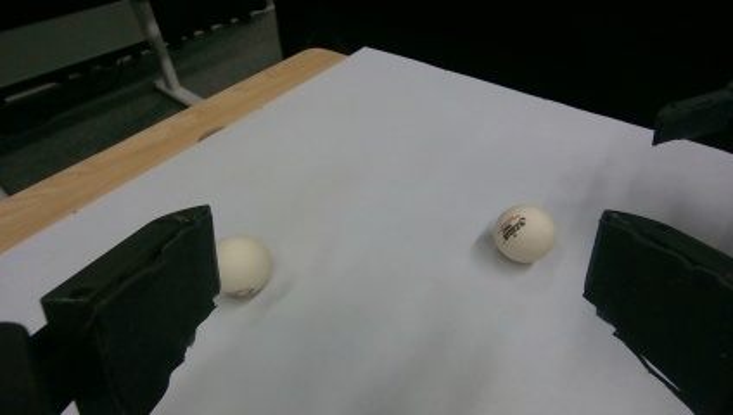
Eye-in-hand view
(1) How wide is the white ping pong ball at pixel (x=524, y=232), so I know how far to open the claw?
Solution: Approx. 38 mm.
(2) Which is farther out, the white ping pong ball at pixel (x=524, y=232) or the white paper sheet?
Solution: The white paper sheet.
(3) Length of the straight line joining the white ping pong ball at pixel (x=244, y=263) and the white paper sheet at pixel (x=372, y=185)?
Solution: Approx. 137 mm.
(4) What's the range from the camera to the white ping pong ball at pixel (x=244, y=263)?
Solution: Approx. 227 mm.
